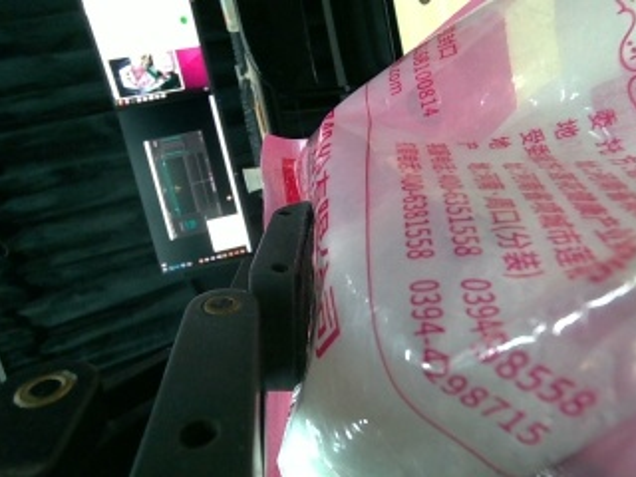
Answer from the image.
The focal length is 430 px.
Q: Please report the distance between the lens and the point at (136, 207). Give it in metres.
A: 2.670 m
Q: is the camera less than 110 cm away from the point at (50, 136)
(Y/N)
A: N
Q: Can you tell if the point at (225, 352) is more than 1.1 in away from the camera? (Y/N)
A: Y
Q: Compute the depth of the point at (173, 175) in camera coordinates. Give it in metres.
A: 2.136 m
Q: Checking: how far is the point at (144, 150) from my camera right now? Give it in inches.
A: 83.2 in
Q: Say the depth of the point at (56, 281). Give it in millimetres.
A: 2716 mm
